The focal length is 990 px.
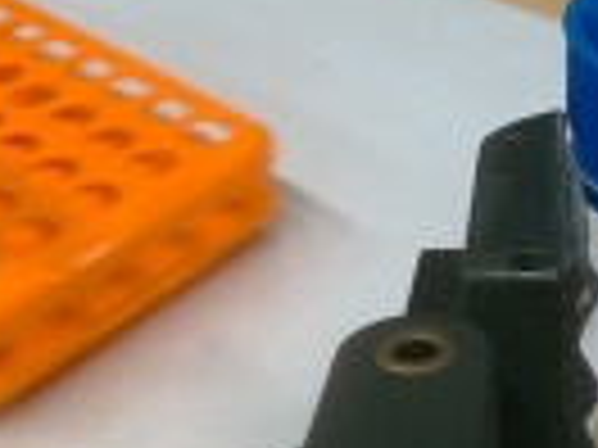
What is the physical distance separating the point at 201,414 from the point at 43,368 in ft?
0.158

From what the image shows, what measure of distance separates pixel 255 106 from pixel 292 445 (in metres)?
0.186

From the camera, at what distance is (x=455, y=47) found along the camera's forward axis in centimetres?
47.1

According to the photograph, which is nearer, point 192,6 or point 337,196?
point 337,196

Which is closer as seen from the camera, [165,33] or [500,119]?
[500,119]

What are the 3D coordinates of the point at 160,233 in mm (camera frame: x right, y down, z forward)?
(-41, 2, 329)

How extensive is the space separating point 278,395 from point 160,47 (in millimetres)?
234

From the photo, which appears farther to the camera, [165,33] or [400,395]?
[165,33]

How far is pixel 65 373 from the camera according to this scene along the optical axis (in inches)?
13.50

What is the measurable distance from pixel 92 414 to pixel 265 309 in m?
0.062

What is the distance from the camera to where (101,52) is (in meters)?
0.401

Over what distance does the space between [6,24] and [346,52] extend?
0.479ft

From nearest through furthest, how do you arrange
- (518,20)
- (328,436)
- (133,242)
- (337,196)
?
(328,436) < (133,242) < (337,196) < (518,20)

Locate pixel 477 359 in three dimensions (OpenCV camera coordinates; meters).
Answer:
(0.012, 0.009, 0.068)

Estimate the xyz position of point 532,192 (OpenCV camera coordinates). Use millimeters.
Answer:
(20, -3, 84)

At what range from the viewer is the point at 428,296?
3.37 inches

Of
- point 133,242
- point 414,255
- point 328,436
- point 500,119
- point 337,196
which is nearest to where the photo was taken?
point 328,436

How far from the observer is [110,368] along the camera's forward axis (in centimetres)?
34.3

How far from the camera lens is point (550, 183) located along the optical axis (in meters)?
0.085

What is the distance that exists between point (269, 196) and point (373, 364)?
29.8 cm

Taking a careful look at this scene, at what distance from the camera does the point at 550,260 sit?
0.244 ft

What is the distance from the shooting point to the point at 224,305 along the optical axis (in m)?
0.357

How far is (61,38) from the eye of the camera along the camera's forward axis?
0.415m
